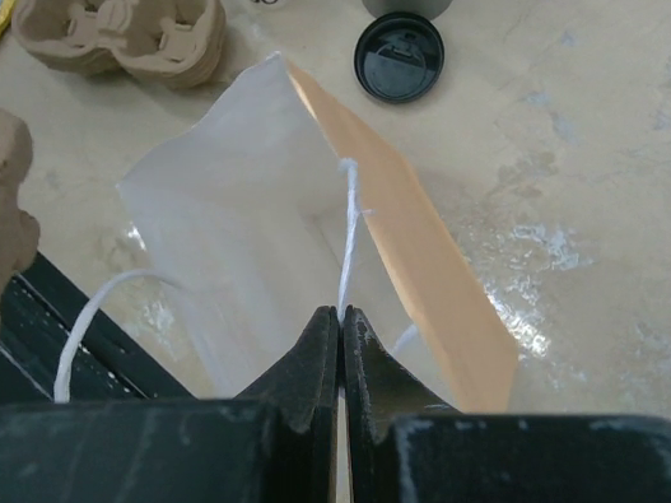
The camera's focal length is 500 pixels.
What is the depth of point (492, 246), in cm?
49.1
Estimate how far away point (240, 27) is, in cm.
55.9
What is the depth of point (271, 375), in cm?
9.1
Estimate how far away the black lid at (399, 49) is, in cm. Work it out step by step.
Physical size: about 9.0 cm
Edges: (399, 13), (399, 102)
Apparent size = 102 - 13 = 89 px
Depth = focal length * physical size / apparent size = 500 * 9.0 / 89 = 50.6 cm
